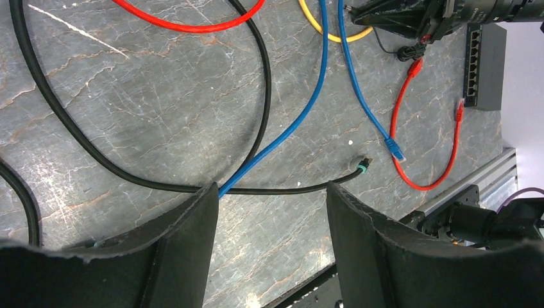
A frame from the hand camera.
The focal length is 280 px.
[request] Please give distance of the spot at <498, 42> from the spot at <462, 176>. I need it in centimeters.
[reply] 26.4 cm.
[request] Say how far the spot at <382, 12> is from the spot at <178, 174>. I need it in centimeters.
[reply] 29.3 cm.
[request] Roughly how far is the spot at <354, 54> from the spot at <363, 27> in the actual scene (centimeters)?
[reply] 4.0 cm.
[request] depth check: the spot at <462, 176> vs the spot at <354, 54>, which is farther
[reply] The spot at <462, 176>.
